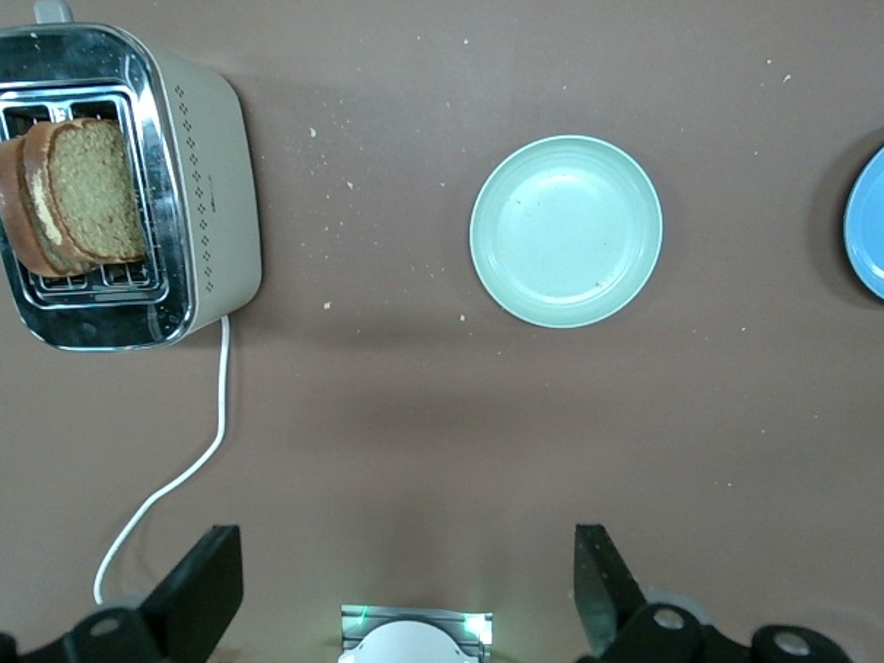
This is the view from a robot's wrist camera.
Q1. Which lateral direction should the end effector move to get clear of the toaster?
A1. right

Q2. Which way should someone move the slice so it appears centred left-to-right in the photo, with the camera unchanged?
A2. right

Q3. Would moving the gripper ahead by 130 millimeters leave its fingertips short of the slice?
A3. yes

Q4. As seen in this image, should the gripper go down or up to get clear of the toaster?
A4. down

